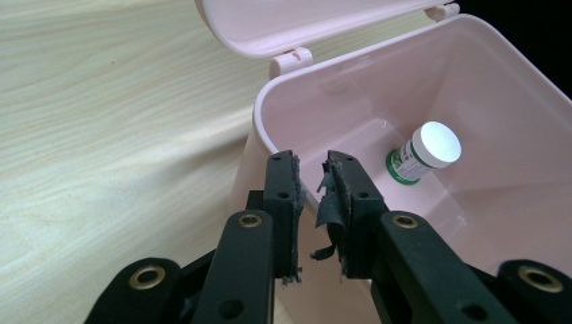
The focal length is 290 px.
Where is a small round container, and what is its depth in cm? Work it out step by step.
Pixel: (429, 151)
Edges: (389, 171), (454, 134)
Size in the image = √((454 - 389)² + (171 - 134)²) = 75 px
Physical size ≈ 6.5 cm
Depth = focal length × physical size / size in the image = 290 × 6.5 / 75 = 25.1 cm
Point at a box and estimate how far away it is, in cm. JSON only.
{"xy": [447, 74], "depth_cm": 25.1}
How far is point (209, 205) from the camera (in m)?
0.223
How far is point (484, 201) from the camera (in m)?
0.271
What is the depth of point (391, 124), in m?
0.317
